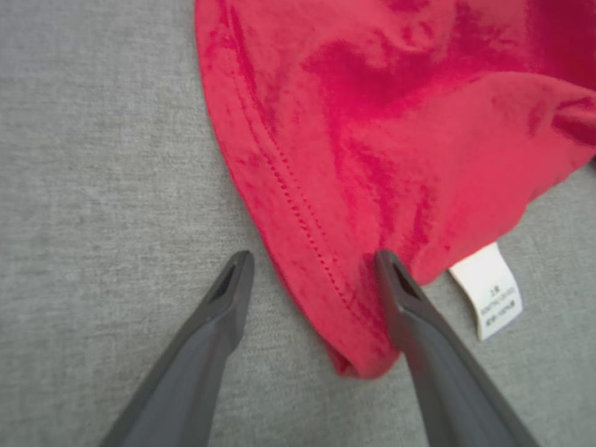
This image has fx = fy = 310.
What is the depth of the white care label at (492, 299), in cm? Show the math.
Real span: about 3.0 cm
Opposite edges: (472, 254), (504, 326)
Span in the image = sqrt((504 - 472)^2 + (326 - 254)^2) = 79 px
Distance = focal length * real span / span in the image = 310 * 3.0 / 79 = 11.8 cm
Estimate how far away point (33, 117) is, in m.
0.090
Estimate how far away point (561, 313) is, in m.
0.124
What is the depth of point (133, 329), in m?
0.078
